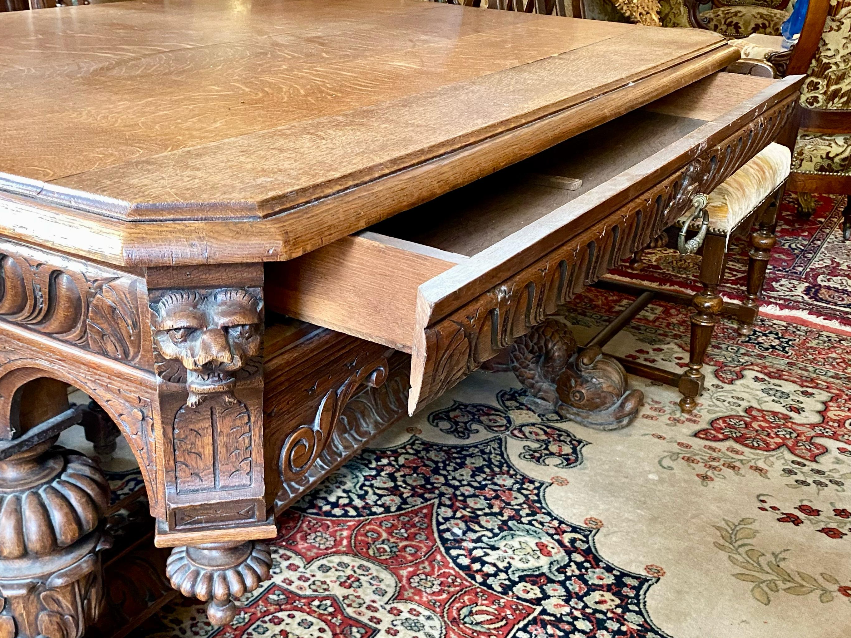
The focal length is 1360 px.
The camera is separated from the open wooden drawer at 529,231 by 1571 mm.
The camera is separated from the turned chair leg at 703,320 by 2764 mm.
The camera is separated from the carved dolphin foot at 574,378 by 2713 mm.
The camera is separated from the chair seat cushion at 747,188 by 2755 mm.
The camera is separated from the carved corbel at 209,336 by 1444 mm.
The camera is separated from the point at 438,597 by 2199 mm.
